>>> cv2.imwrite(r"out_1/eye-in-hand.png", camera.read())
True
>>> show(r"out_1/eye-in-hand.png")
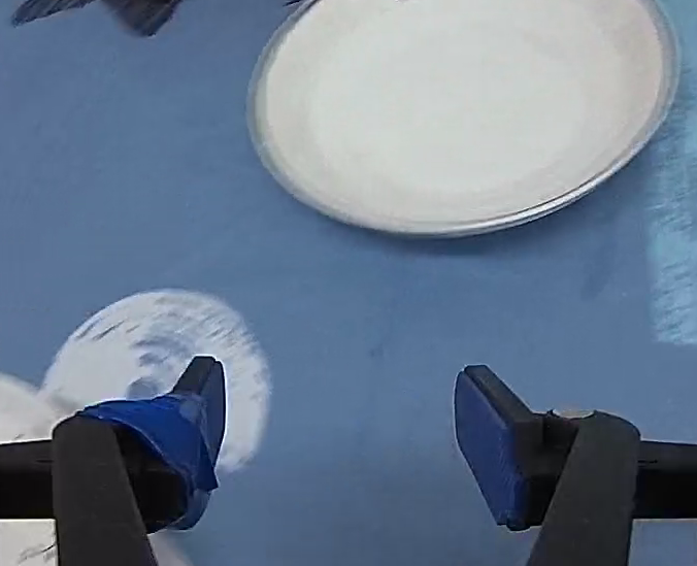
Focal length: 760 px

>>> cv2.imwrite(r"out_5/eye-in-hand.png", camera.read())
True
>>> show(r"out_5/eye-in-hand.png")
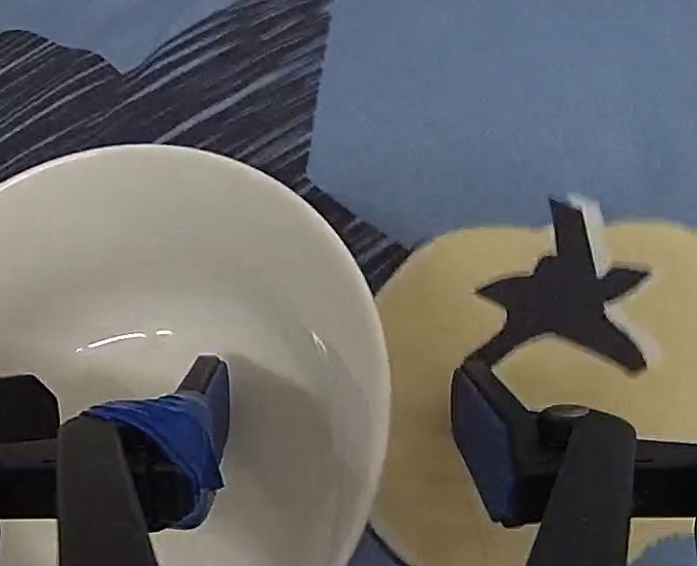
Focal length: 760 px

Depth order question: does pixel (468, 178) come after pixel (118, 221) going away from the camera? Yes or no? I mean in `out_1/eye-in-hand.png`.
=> No.
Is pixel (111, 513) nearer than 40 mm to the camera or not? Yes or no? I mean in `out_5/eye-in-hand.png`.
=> No.
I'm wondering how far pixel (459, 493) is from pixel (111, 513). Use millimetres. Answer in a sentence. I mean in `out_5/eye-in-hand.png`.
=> Pixel (111, 513) and pixel (459, 493) sit about 100 mm from each other.
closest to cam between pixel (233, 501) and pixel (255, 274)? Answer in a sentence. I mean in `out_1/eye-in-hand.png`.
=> Weighing pixel (233, 501) against pixel (255, 274) for camera distance, the nearer is pixel (233, 501).
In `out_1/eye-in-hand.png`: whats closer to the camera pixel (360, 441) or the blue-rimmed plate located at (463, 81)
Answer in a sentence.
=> Comparing how far pixel (360, 441) and the blue-rimmed plate located at (463, 81) are from the camera, the nearer is pixel (360, 441).
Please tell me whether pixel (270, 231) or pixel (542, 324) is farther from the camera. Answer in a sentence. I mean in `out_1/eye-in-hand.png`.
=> Out of pixel (270, 231) and pixel (542, 324), the one further from the camera is pixel (270, 231).
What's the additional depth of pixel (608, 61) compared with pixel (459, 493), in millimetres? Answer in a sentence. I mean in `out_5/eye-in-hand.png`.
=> The extra depth of pixel (608, 61) over pixel (459, 493) is 51 mm.
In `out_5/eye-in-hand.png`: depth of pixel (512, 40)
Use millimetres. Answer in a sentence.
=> Along the camera's viewing axis, pixel (512, 40) is 220 mm out.
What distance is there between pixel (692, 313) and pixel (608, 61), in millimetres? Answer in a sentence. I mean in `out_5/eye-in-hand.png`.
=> The vector from pixel (692, 313) to pixel (608, 61) has a length of 83 mm.
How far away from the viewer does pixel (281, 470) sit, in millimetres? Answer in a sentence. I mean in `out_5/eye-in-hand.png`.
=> Pixel (281, 470) is at a depth of 148 mm.
